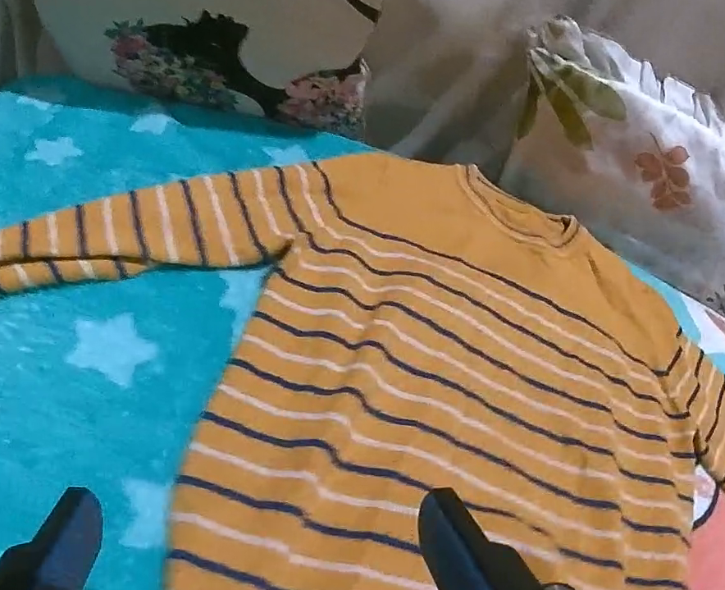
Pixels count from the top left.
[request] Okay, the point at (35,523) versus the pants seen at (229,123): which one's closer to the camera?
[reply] Pants not visible.
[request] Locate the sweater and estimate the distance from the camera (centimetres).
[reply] (431,433), 31 cm
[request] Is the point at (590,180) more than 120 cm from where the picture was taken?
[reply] No.
